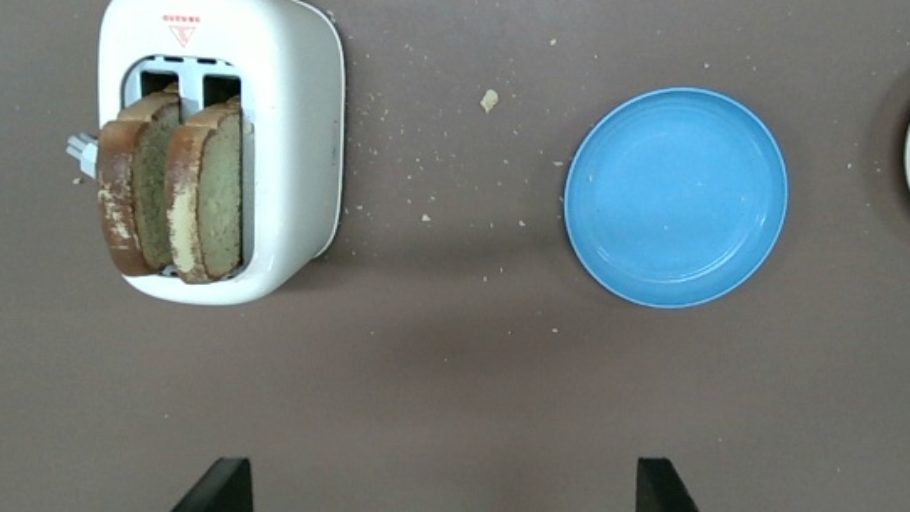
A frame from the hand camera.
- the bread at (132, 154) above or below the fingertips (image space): above
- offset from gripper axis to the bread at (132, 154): left: 191 mm, up: 84 mm
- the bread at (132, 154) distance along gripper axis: 211 mm
